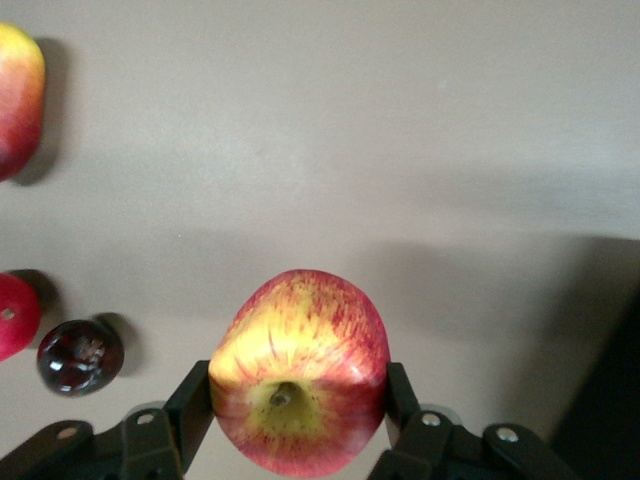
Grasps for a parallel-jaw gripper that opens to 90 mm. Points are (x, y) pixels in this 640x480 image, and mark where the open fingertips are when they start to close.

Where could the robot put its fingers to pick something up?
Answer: [[60, 309], [119, 391]]

